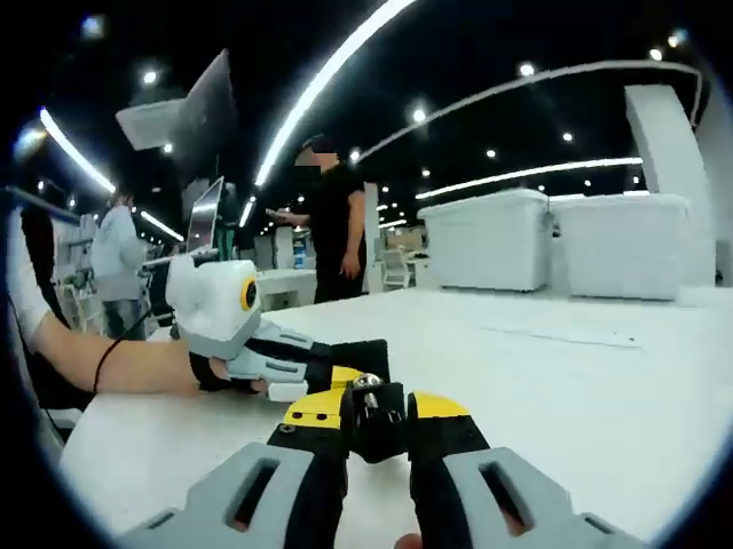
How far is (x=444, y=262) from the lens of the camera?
2.562 ft

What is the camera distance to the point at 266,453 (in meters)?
0.050

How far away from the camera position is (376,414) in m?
0.104

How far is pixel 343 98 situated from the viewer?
2540mm

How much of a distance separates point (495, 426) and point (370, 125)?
3913 millimetres

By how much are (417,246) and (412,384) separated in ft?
12.443

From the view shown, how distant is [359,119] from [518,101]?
2353 mm

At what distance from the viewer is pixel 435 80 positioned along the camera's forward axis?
2172 mm

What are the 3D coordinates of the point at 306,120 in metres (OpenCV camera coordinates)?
(-1.087, -2.280, 2.932)

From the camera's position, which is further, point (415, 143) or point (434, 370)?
point (415, 143)

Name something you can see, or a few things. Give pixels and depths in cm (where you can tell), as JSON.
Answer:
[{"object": "knob", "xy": [369, 402]}, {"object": "clamp", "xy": [379, 430], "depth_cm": 10.0}]

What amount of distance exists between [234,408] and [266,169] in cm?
435.7

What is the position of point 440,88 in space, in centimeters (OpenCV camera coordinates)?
(76.5, -235.2, 231.6)

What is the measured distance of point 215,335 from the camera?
145mm

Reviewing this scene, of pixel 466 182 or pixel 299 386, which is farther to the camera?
pixel 466 182

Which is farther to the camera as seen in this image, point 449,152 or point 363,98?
point 449,152

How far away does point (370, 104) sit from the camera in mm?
2706

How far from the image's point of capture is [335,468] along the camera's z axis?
5.3cm
